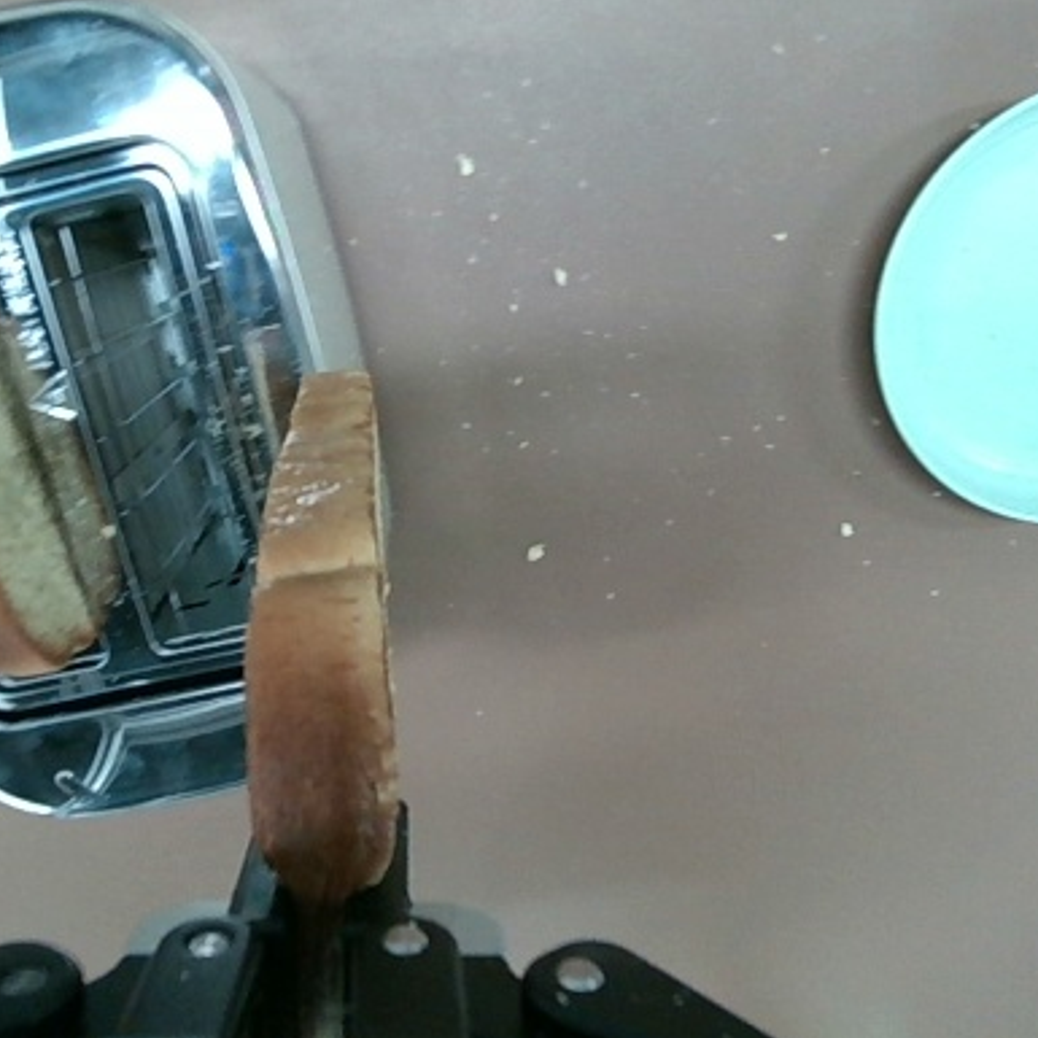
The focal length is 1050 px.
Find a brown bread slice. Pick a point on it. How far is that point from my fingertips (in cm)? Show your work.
Where the fingertips would meet: pixel (331, 859), depth ≈ 16.4 cm
Brown bread slice: pixel (324, 643), depth ≈ 12.9 cm
Forward = object depth − fingertip depth = 12.9 − 16.4 = -3.5 cm
Right of the fingertips ≈ 0.1 cm
Down from the fingertips ≈ -4.0 cm
Distance = √(forward² + right² + down²) = √((-3.5)² + 0.1² + (-4.0)²) = 5.3 cm
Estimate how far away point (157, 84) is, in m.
0.28
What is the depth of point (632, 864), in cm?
55.6
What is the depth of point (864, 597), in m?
0.51
